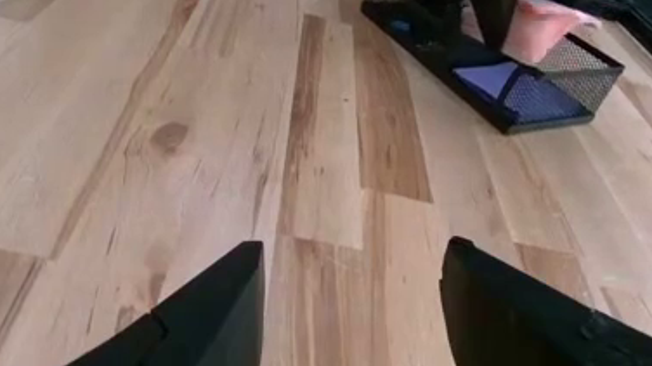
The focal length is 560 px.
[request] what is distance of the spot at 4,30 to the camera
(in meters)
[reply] 0.353 meters
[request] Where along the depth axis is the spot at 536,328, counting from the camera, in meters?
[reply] 0.071 meters
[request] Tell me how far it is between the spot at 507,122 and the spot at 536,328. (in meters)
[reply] 0.360 meters
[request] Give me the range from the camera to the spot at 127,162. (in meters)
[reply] 0.286 meters
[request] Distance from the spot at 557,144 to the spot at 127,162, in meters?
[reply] 0.307 meters
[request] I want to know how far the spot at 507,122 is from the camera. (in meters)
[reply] 0.410 meters
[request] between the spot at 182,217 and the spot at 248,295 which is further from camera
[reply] The spot at 182,217
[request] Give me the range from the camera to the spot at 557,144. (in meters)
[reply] 0.422 meters
